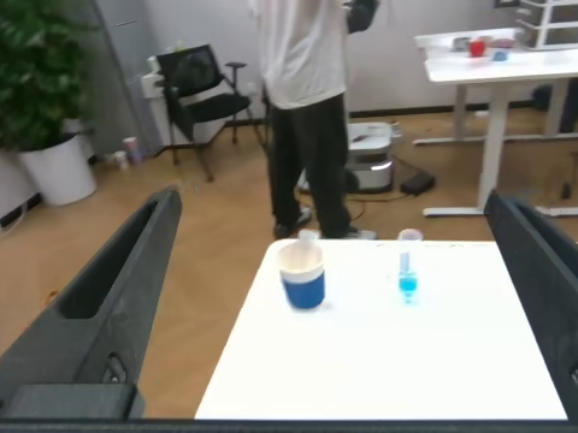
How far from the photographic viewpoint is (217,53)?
3328 millimetres

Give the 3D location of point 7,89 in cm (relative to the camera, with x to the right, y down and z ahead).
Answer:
(-152.7, -69.1, 215.0)

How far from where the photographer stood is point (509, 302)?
558 millimetres

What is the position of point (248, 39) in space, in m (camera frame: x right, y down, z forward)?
(-0.330, -1.469, 3.216)

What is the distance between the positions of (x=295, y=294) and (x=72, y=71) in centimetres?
251.8

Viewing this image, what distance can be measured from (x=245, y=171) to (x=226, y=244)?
0.858 metres

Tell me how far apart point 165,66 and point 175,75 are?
84mm

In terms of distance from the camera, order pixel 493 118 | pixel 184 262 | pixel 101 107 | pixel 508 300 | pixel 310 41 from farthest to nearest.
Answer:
1. pixel 101 107
2. pixel 184 262
3. pixel 493 118
4. pixel 310 41
5. pixel 508 300

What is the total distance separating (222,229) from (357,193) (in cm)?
80.6

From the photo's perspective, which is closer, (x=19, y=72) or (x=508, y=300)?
(x=508, y=300)

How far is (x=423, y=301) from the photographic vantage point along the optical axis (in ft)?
1.924

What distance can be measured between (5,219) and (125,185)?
75.6 centimetres

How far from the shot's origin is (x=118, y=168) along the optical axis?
10.345 feet

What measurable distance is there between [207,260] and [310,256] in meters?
1.444

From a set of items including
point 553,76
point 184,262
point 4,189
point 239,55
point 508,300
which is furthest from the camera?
point 239,55

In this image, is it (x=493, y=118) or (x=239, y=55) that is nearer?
(x=493, y=118)

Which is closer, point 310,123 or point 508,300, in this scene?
point 508,300

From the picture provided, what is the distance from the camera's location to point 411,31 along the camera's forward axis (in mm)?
2969

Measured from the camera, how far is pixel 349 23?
1.834 meters

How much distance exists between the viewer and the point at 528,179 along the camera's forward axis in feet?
7.114

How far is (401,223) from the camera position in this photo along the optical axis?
1980mm

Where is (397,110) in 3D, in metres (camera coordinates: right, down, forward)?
(0.954, -0.930, 3.356)

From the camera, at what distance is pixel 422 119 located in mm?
3179
